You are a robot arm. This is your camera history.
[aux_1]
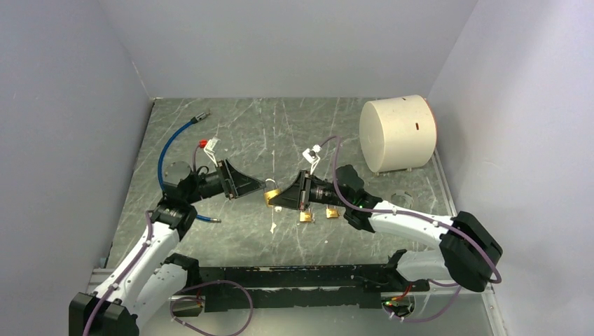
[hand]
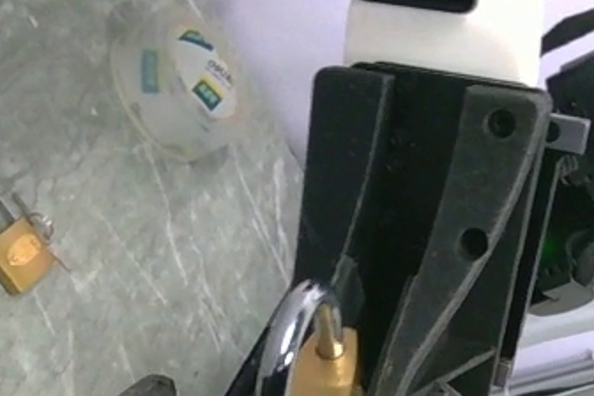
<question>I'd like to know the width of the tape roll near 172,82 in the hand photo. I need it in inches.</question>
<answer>3.7 in</answer>
